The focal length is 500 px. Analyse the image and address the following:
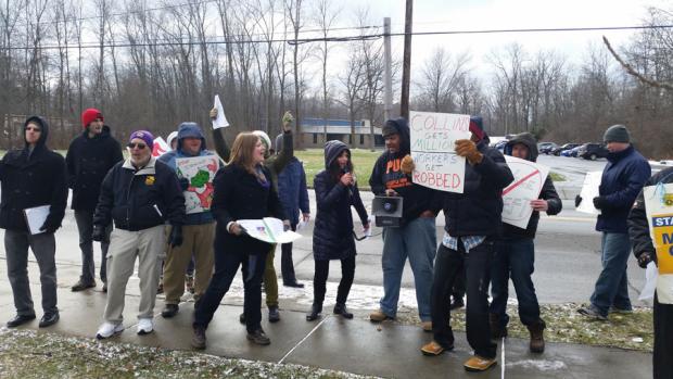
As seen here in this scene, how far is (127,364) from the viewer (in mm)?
3914

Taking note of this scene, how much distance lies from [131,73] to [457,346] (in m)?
59.0

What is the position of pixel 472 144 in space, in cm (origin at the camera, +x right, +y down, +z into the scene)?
(100, -33, 364)

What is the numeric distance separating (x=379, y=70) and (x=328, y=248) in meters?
60.7

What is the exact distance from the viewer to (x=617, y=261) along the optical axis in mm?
4734

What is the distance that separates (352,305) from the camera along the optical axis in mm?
5438

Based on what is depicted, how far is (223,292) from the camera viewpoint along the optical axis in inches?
165

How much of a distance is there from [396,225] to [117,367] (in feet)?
8.52

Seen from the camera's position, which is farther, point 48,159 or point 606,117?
point 606,117

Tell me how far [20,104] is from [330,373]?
59.1 meters

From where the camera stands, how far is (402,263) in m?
4.83

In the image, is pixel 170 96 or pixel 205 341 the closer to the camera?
pixel 205 341

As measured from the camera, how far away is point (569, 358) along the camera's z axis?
4.04m

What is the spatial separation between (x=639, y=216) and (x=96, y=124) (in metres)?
5.44

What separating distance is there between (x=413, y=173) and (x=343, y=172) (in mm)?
847

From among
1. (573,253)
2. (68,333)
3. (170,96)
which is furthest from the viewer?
(170,96)

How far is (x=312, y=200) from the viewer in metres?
15.2

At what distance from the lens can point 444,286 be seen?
3969 mm

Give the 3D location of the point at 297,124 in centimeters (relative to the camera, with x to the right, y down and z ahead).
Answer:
(-528, -893, 6806)

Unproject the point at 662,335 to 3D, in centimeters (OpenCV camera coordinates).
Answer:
(196, 87, 298)

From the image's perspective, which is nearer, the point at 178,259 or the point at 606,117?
the point at 178,259

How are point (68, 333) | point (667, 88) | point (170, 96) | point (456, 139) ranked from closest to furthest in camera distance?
point (667, 88), point (456, 139), point (68, 333), point (170, 96)

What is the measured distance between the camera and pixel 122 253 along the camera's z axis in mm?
4449
